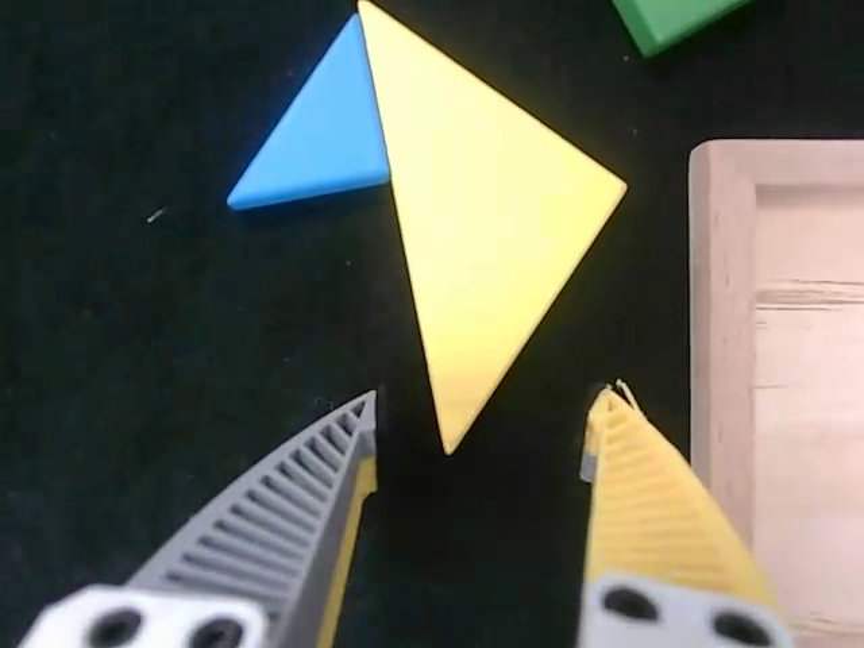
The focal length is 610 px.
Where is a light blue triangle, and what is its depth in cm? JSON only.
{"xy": [321, 134], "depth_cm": 12.9}
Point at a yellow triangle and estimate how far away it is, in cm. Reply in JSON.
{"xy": [486, 245], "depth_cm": 13.2}
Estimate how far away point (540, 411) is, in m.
0.135
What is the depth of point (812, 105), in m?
0.137
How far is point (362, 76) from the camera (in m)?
0.130
